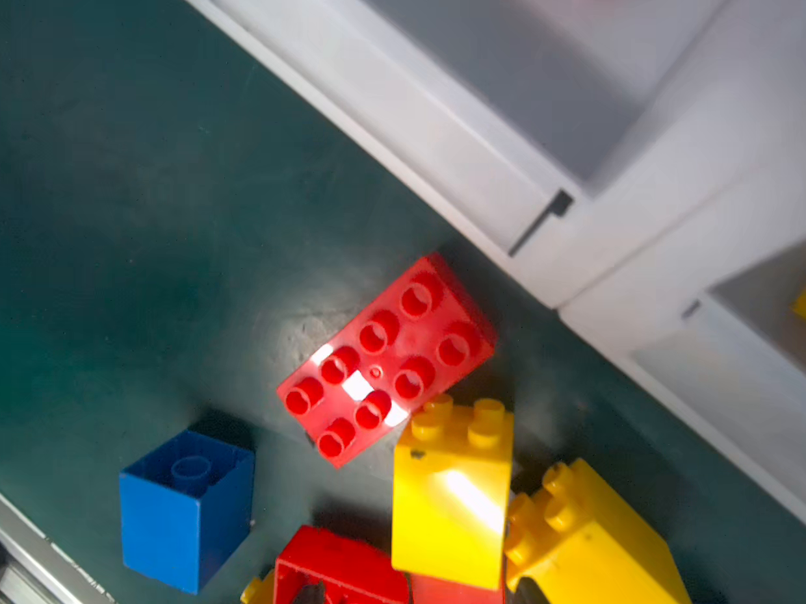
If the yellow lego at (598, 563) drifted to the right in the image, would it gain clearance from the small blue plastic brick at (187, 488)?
Yes.
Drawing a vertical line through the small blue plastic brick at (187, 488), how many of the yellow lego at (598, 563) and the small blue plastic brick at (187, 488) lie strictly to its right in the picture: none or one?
One.
